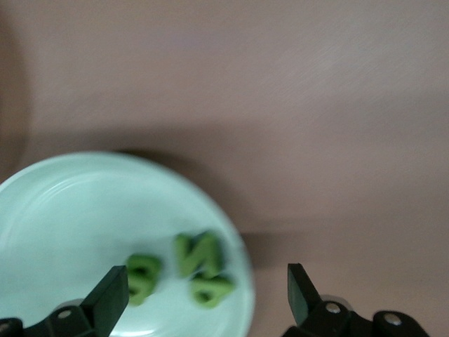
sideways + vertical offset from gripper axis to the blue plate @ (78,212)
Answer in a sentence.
Shift 97 mm to the left and 24 mm up.
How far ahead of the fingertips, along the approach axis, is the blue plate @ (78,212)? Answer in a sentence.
The blue plate @ (78,212) is 38 mm ahead.
